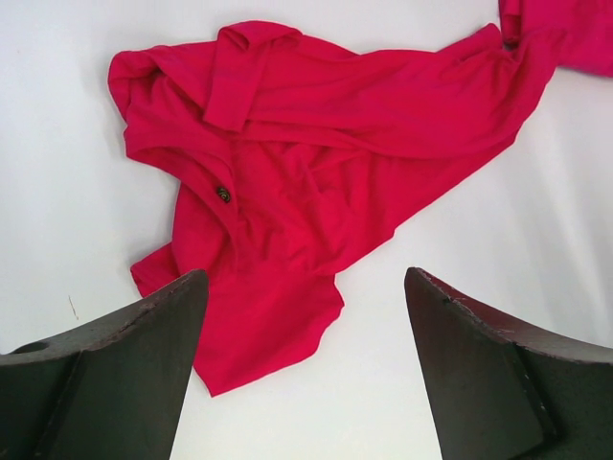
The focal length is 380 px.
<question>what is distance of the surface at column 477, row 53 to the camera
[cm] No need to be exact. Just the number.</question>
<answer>48</answer>
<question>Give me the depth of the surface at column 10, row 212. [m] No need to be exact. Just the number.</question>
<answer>0.36</answer>
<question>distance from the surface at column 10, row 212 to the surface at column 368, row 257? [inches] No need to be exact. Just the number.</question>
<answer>15</answer>
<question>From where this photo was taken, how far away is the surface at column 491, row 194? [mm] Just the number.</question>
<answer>481</answer>
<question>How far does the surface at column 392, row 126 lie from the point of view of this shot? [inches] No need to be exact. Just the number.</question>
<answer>17</answer>
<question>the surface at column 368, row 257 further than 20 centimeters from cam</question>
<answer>Yes.</answer>
